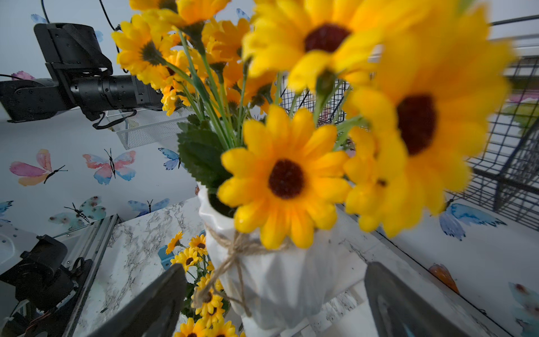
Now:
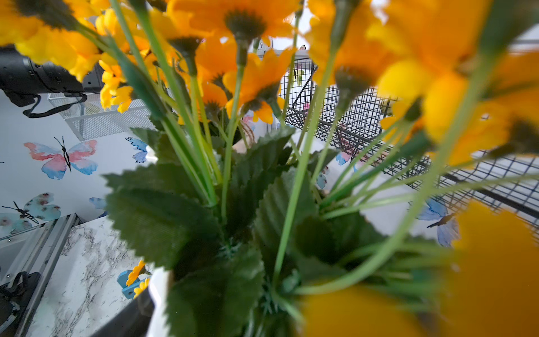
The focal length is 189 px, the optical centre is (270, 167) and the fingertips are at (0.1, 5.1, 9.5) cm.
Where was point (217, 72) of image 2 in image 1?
[235, 81]
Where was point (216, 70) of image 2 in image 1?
[234, 80]
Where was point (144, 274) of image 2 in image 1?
[179, 246]
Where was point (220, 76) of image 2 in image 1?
[236, 82]
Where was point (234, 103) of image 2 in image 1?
[243, 98]
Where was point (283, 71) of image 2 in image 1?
[273, 77]
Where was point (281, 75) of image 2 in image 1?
[271, 79]
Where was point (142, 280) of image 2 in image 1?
[176, 253]
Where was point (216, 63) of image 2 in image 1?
[234, 76]
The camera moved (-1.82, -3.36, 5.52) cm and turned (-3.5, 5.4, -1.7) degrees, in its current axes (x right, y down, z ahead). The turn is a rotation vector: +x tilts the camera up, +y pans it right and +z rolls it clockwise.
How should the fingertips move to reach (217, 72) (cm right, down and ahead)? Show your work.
Match in image 1: (235, 81)
Lens distortion: small, but non-square pixels can throw off triangulation
Depth by eye ≈ 9.2 cm
Right of the camera ≈ -2.6 cm
Down from the camera ≈ -4.3 cm
From the fingertips = (right, down, depth) − fingertips = (-2.6, -4.3, 9.2) − (0.1, 5.1, 9.5) = (-2.7, -9.4, -0.3) cm
Would closing now pinch that exact spot? no
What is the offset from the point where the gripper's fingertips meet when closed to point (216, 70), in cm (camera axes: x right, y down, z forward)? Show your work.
Match in image 1: (234, 80)
Lens distortion: small
With the camera's turn undone = (234, 80) rotated by (3.5, -5.4, 1.7) degrees = (217, 62)
Parallax in y = 62 − 70 = -8 px, too small to triangulate
Depth by eye ≈ 9.1 cm
Right of the camera ≈ -2.6 cm
Down from the camera ≈ -4.4 cm
From the fingertips = (right, down, depth) − fingertips = (-2.6, -4.4, 9.1) − (0.1, 5.1, 9.5) = (-2.7, -9.5, -0.4) cm
Would closing now pinch that exact spot? no
